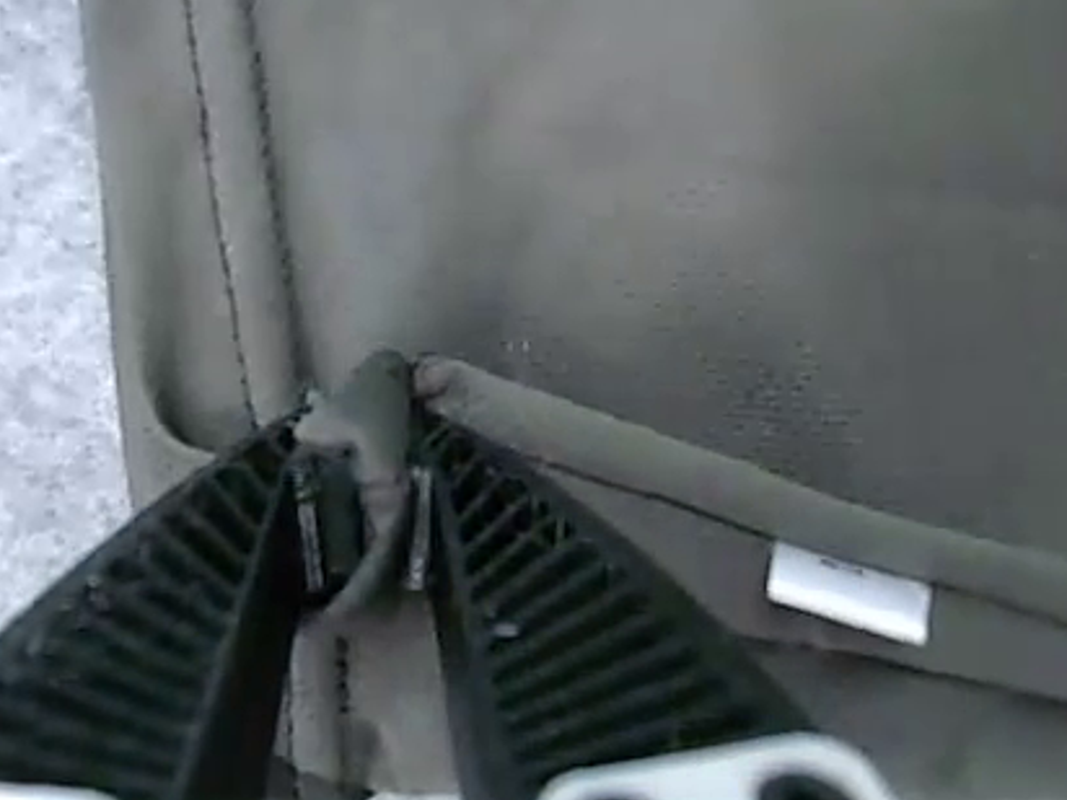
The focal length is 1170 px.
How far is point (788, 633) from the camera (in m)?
0.133
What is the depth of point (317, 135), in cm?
13.0
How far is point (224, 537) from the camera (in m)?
0.106
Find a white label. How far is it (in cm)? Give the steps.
Pixel: (850, 594)
Endpoints: (768, 572), (927, 617)
Size in the image = √((927 - 768)² + (617 - 572)²) = 165 px
Actual size ≈ 1.8 cm
Distance = focal length × actual size / size in the image = 1170 × 1.8 / 165 = 12.8 cm
